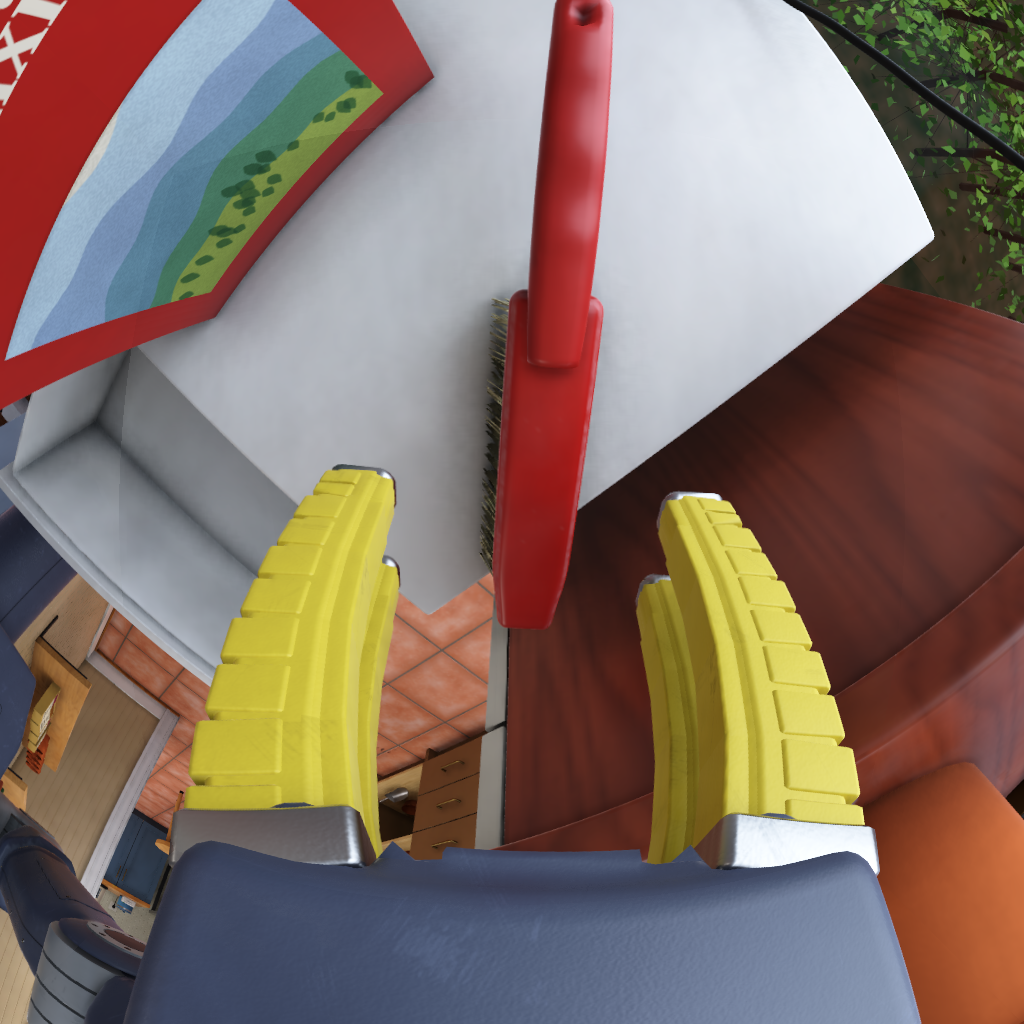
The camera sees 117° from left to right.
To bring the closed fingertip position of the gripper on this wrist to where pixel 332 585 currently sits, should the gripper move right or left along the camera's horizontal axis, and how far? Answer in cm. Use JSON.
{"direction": "left", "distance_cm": 3.8}

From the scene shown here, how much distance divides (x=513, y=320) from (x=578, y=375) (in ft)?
0.105

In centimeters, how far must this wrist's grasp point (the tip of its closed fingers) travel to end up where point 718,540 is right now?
5.6

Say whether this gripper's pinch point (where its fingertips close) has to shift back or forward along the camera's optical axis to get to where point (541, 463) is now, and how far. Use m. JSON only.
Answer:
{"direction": "forward", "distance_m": 0.054}

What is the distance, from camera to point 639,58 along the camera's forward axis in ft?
0.527

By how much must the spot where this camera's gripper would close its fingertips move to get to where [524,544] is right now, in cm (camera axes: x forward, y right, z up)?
(7.5, 0.2, -0.3)

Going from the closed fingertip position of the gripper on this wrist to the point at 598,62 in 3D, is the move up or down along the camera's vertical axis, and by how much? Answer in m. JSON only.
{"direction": "up", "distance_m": 0.156}

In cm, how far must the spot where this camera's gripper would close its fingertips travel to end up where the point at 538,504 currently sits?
6.7

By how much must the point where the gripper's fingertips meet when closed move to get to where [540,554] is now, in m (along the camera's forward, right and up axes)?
(0.078, 0.009, -0.008)

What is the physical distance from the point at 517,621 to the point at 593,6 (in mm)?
265

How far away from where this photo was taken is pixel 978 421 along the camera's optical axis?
0.516 ft

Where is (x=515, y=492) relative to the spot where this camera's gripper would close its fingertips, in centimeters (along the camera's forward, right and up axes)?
(6.2, -0.2, 2.0)

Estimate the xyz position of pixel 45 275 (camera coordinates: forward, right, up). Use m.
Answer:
(0.080, -0.124, 0.063)

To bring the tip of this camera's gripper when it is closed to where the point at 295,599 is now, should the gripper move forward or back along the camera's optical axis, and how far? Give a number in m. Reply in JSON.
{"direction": "back", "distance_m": 0.061}

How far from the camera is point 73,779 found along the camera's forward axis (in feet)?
4.783

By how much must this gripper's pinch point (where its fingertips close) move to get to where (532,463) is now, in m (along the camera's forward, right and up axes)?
(0.055, 0.004, 0.031)

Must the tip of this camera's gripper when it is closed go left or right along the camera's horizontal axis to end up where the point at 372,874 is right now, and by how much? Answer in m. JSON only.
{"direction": "left", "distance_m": 0.019}

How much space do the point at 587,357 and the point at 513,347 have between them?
0.028m

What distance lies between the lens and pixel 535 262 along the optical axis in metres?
0.157

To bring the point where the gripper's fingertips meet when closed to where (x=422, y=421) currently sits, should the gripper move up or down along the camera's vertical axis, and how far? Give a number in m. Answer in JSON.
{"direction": "up", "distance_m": 0.059}
